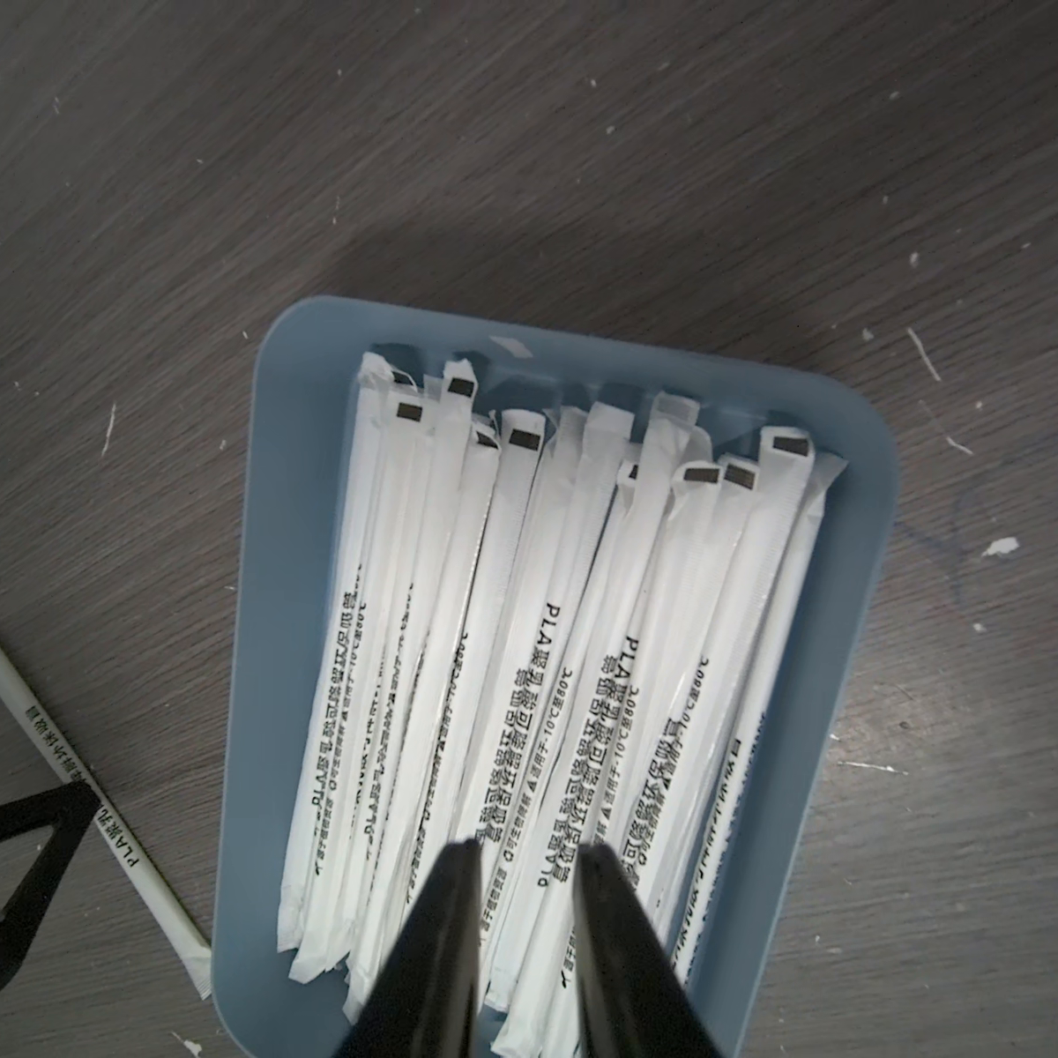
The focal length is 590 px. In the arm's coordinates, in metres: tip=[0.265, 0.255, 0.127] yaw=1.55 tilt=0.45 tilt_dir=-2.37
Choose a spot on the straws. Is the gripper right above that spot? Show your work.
Straws: pixel (547, 594)
Where the gripper would land: (652, 652)
Gap right in the picture ≈ -0.037 m
Gap up in the picture ≈ 0.013 m
Picture right, in the arm's axes = (cos(yaw), sin(yaw)) = (cos(1.55), sin(1.55)) = (0.021, 1.000)
Picture up, in the arm's axes = (-sin(yaw), cos(yaw)) = (-1.000, 0.021)
Move = gap right · picture right + gap up · picture up = -0.037 · (0.021, 1.000) + 0.013 · (-1.000, 0.021) = (-0.014, -0.037) m
Goal = tip + move = (0.265, 0.255) + (-0.014, -0.037) = (0.251, 0.218) m
Distance to move = √((-0.014)² + (-0.037)²) = 0.040 m
Lined up (within 0.02 m)? 0.040 ≥ 0.02, so no
